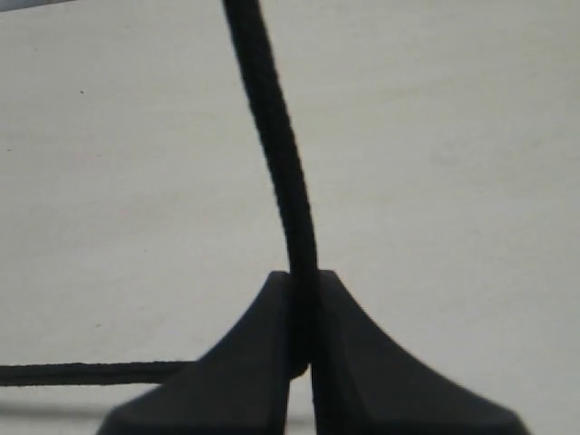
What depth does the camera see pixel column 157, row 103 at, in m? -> The depth is 0.344 meters.
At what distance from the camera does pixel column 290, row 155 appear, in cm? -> I'd say 9.1 centimeters.
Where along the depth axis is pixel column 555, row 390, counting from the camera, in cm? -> Looks like 20.7 centimeters.
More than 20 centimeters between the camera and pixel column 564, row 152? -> Yep
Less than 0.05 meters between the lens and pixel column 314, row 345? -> Nope
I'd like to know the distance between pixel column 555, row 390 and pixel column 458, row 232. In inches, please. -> The distance is about 3.5 inches.
